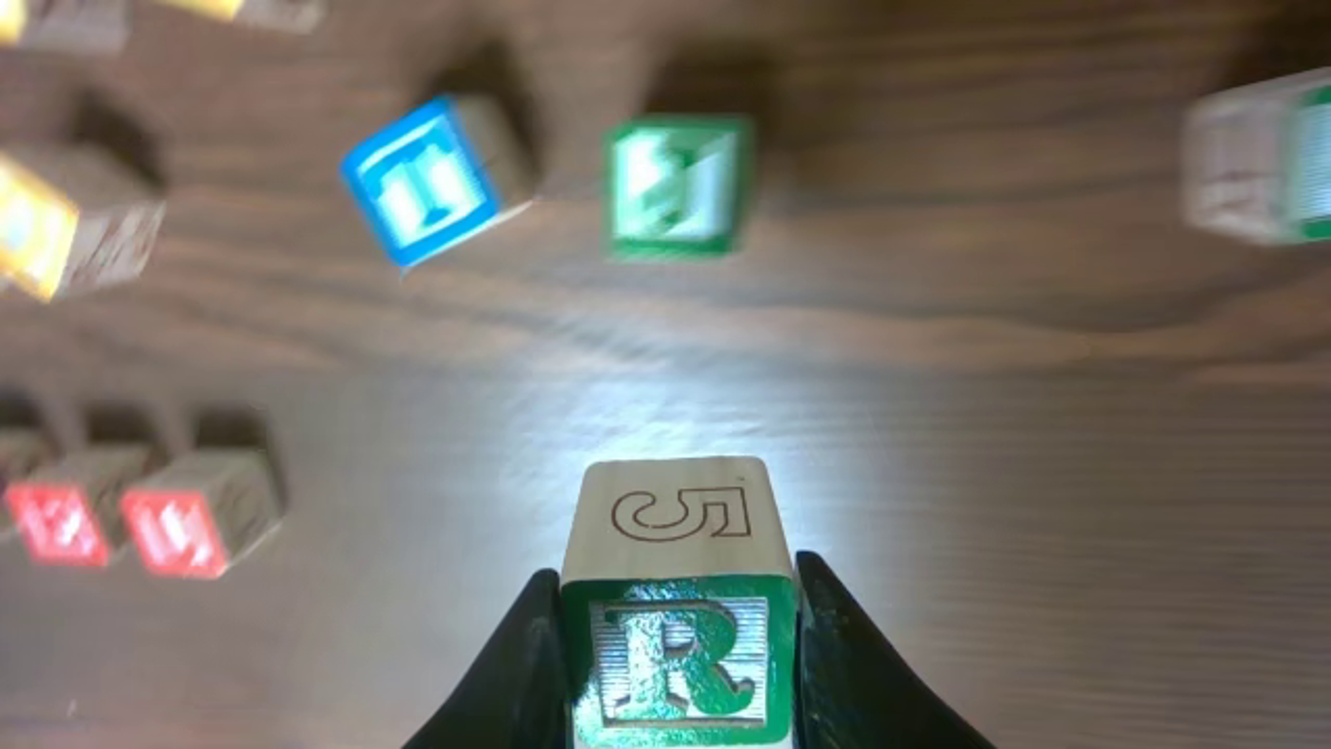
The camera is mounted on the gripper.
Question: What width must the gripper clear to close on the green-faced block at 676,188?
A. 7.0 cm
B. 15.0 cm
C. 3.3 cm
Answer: C

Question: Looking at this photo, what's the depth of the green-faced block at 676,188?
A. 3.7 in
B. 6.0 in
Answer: B

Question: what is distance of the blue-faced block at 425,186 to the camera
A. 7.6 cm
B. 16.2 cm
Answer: B

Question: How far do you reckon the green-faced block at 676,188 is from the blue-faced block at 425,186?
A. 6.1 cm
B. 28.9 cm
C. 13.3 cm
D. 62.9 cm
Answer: A

